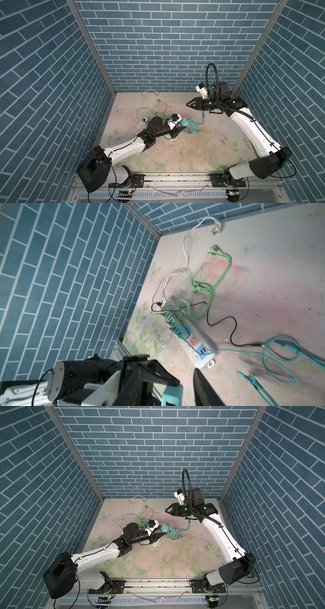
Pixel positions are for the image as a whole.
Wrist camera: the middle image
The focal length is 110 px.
What's the distance to the green adapter at pixel (169,316) from the camera position in inches? Use a full sentence.
From where the picture was taken, the green adapter at pixel (169,316) is about 17.1 inches away.
Determine how far the end effector tips are from the teal adapter at pixel (181,332). (Unit: inches) Use a full sentence.
The teal adapter at pixel (181,332) lies roughly 11.8 inches from the fingertips.
Estimate the left/right move needed to align the gripper with the long white plastic power strip at pixel (194,357). (Unit: inches) Use a full sentence.
Lining my fingers up with the long white plastic power strip at pixel (194,357) takes a sideways move of 3.9 inches to the right.
Sideways, where's the green adapter at pixel (169,316) compared to the fingertips in inches? Use a full sentence.
Measured sideways from the fingers, the position of the green adapter at pixel (169,316) is 0.8 inches to the right.
